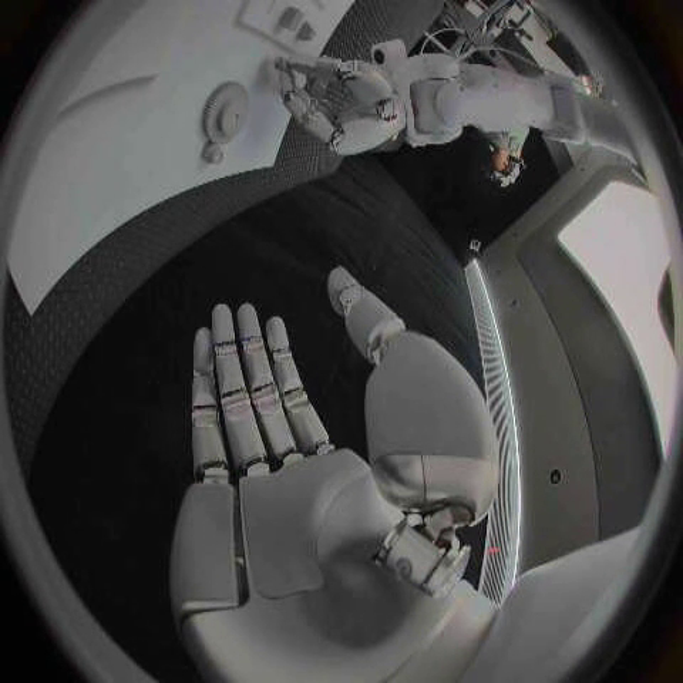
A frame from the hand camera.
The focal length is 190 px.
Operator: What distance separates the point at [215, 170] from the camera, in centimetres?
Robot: It's 18.5cm away.
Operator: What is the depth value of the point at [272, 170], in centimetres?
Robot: The depth is 32.3cm.
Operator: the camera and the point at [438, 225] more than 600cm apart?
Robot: no
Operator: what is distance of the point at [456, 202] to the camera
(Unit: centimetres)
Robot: Estimated at 222.4cm.
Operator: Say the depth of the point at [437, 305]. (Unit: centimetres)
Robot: Somewhere near 151.0cm.
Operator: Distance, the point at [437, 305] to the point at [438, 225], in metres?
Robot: About 1.703m.
